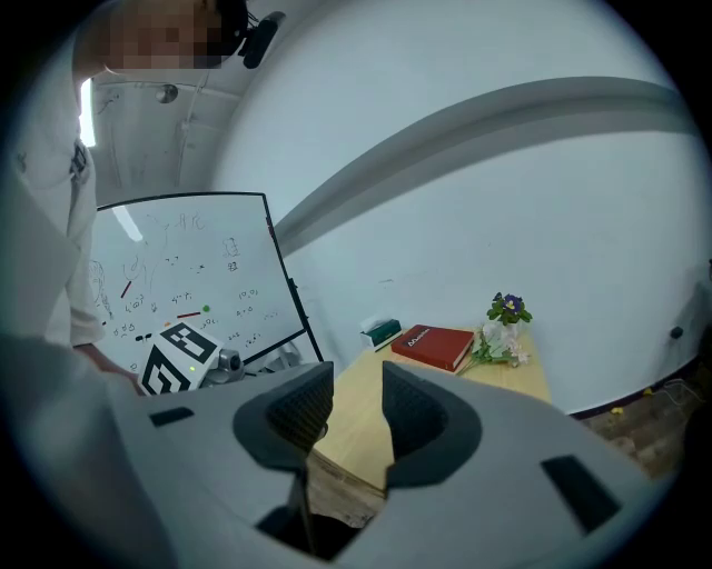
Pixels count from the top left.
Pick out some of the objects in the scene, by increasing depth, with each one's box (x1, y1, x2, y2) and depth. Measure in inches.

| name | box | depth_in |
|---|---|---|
| red book | [392, 325, 474, 371] | 18.6 |
| green tissue box | [360, 319, 403, 350] | 25.8 |

